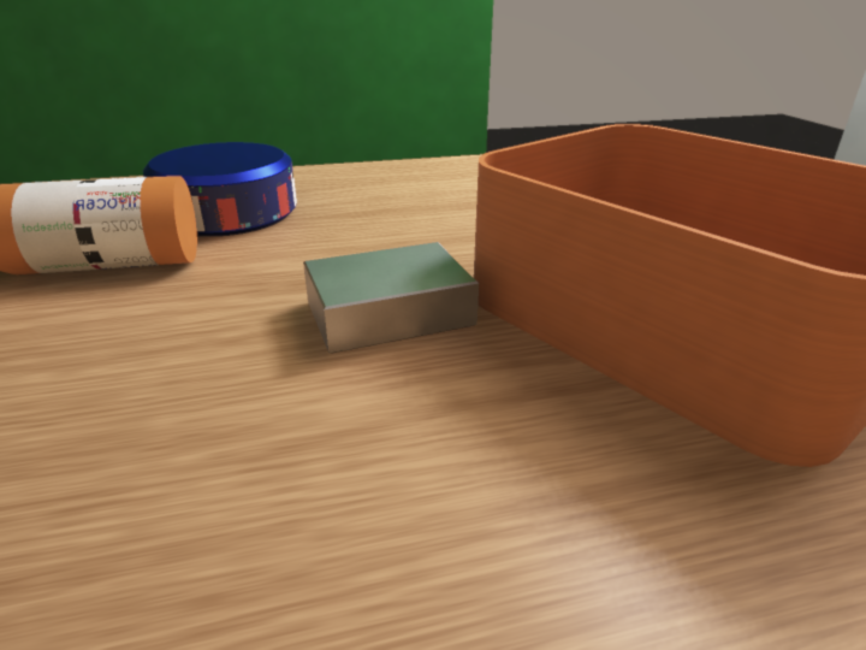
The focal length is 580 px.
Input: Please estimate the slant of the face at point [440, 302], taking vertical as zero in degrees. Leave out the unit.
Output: 0
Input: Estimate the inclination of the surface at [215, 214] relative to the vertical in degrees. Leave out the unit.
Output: 0
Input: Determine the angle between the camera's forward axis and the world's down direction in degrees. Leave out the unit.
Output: 59
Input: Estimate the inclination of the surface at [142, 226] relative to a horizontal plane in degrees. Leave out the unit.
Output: 76
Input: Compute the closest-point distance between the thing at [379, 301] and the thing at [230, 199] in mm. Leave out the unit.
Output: 95
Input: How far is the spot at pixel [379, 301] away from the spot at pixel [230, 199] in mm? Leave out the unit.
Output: 146
